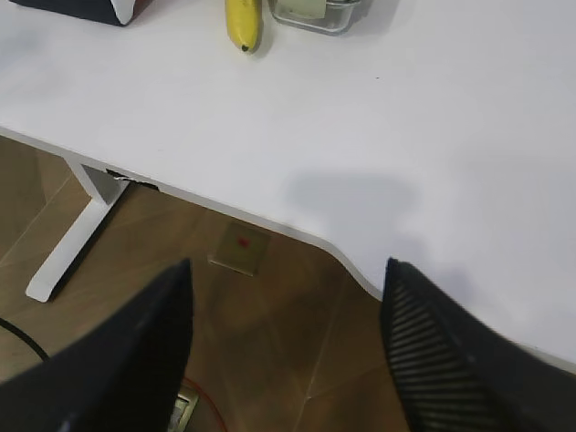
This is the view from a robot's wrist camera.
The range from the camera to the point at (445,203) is 34.5 cm.
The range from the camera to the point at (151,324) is 8.9 cm.
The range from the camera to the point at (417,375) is 9.8 cm.
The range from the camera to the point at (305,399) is 101.8 cm.
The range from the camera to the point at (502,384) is 6.8 cm.
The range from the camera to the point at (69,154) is 38.3 cm.
